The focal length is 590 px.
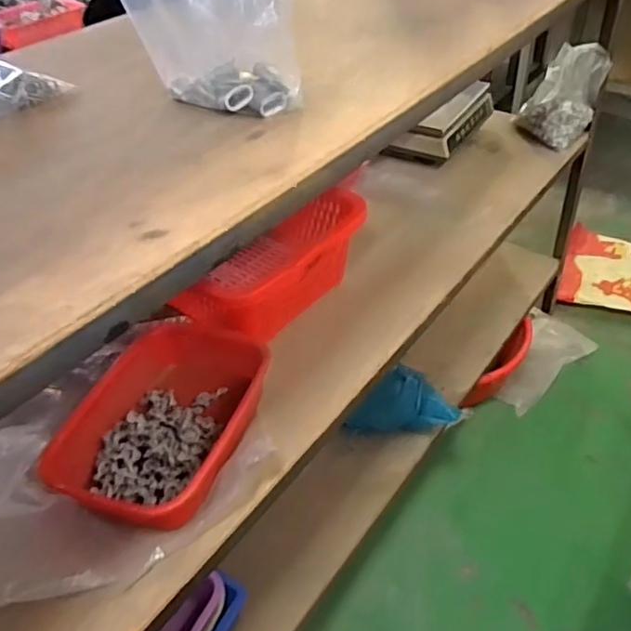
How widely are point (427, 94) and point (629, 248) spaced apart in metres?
1.550

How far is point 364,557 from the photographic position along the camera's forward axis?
122.5 cm

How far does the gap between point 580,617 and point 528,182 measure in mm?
861

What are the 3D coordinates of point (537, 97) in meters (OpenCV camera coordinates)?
(0.519, -0.509, 1.352)

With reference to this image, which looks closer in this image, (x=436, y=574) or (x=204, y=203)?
(x=204, y=203)

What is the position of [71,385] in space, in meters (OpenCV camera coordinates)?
(-0.337, 0.096, 0.819)

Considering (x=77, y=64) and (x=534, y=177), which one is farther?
(x=534, y=177)

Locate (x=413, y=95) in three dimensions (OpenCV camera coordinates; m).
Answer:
(0.116, -0.260, 0.688)

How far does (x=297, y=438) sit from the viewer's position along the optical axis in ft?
2.533

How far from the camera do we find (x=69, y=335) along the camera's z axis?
0.413 m

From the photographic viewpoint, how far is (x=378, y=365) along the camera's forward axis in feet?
2.850

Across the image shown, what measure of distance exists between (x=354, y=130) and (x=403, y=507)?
93.8 centimetres

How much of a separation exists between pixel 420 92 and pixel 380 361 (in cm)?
38.2

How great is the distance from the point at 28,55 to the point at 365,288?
2.017ft

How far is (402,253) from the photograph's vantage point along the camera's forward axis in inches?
42.42

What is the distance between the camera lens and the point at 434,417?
118.0cm

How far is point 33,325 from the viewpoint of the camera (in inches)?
16.37

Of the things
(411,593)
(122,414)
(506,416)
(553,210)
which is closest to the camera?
(122,414)

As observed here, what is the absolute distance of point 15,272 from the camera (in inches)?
18.40

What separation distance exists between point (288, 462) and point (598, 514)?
836 mm

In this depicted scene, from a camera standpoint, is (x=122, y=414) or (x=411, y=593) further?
(x=411, y=593)

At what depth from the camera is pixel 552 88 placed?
133.4 centimetres

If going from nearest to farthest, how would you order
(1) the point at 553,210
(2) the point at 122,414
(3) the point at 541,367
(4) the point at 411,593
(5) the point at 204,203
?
(5) the point at 204,203, (2) the point at 122,414, (4) the point at 411,593, (3) the point at 541,367, (1) the point at 553,210
